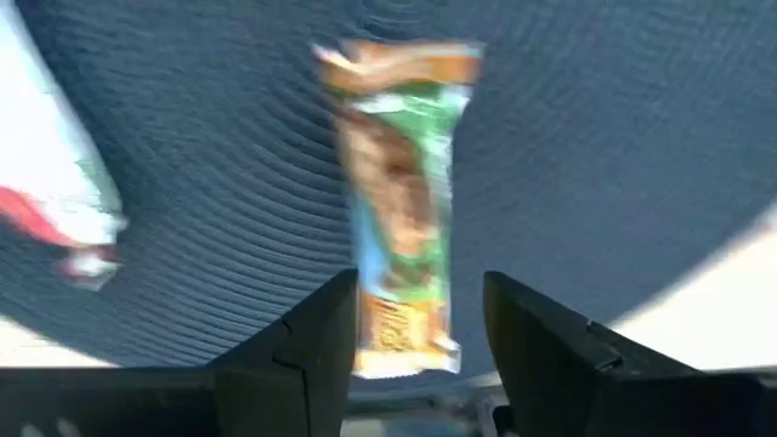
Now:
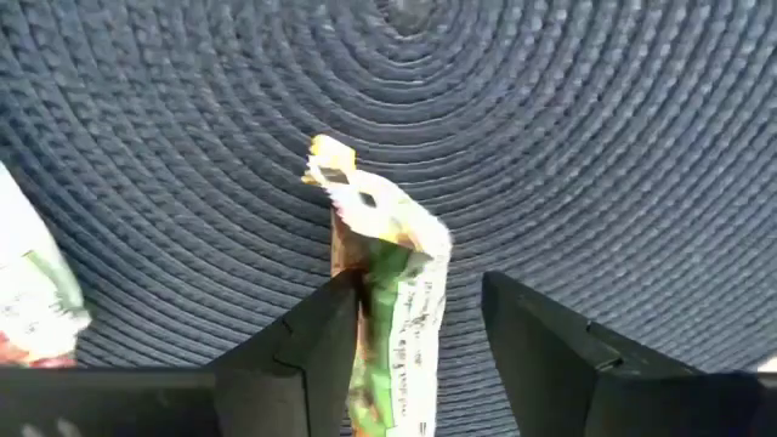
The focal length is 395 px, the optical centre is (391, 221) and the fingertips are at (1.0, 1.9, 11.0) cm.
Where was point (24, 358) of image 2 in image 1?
[69, 243]
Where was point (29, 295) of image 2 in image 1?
[76, 195]
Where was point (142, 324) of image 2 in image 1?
[174, 233]
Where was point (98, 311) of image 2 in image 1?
[137, 218]
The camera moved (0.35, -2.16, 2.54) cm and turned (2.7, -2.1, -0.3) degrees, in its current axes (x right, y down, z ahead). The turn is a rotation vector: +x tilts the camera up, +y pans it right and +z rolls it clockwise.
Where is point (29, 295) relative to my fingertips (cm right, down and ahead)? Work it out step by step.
Match in image 1: (76, 195)
Lens distortion: small
Without the rotation = (76, 195) rotated by (-2.7, 2.1, 0.3) degrees = (100, 213)
Parallax in y = 213 - 295 = -82 px
Pixels from centre = 213 - 221 = -8 px
Depth = (focal length × move down - pixels from centre × move ahead) / parallax = (395 × (-2.16) - (-8) × 2.54) / (-82) = (-853.2 - (-20.32)) / (-82) = -832.88 / (-82) = 10.2 cm
Right of the camera ≈ -9.5 cm
Down from the camera ≈ 1.9 cm
From the fingertips = (right, down, depth) - fingertips = (-9.5, 1.9, 10.2) - (1.0, 1.9, 11.0) = (-10.5, 0.0, -0.8) cm
If I closed now, would that point be between the fingertips? no
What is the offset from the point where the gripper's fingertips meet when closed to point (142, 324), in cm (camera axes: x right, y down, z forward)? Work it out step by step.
Match in image 1: (174, 233)
Lens distortion: small
Without the rotation = (174, 233) rotated by (-2.7, 2.1, 0.3) degrees = (192, 250)
Parallax in y = 250 - 324 = -74 px
Pixels from centre = 250 - 221 = 29 px
Depth = (focal length × move down - pixels from centre × move ahead) / parallax = (395 × (-2.16) - 29 × 2.54) / (-74) = (-853.2 - 73.66) / (-74) = -926.86 / (-74) = 12.5 cm
Right of the camera = (x - centre x) × depth / focal length = (142 - 391) × 12.5 / 395 = -7.9 cm
Down from the camera = (y - centre y) × depth / focal length = (324 - 221) × 12.5 / 395 = 3.3 cm
From the fingertips = (right, down, depth) - fingertips = (-7.9, 3.3, 12.5) - (1.0, 1.9, 11.0) = (-8.9, 1.4, 1.5) cm
If I closed now, would that point be between the fingertips? no
